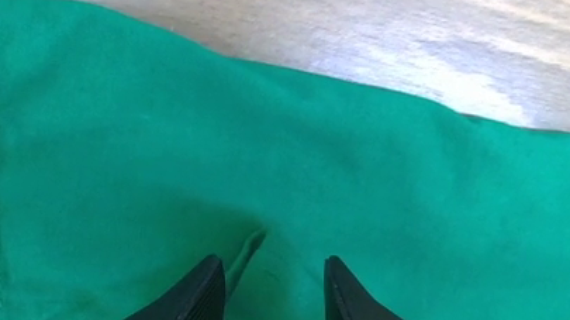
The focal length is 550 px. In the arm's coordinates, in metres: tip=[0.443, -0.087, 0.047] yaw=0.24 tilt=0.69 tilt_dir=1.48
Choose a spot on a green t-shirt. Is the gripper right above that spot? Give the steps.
Green t-shirt: pixel (90, 151)
Spot straight below the gripper: (257, 237)
Offset right in the image: about -0.046 m
Offset up in the image: about 0.029 m
Image right, in the arm's axes = (cos(yaw), sin(yaw)) = (cos(0.24), sin(0.24)) = (0.971, 0.238)
Image up, in the arm's axes = (-sin(yaw), cos(yaw)) = (-0.238, 0.971)
Move = offset right * image right + offset up * image up = -0.046 * (0.971, 0.238) + 0.029 * (-0.238, 0.971) = (-0.052, 0.017) m
New position = tip + move = (0.443, -0.087) + (-0.052, 0.017) = (0.391, -0.070) m
Length of the move = sqrt((-0.052)^2 + 0.017^2) = 0.055 m
Lined up (within 0.02 m)? 0.055 >= 0.02, so no
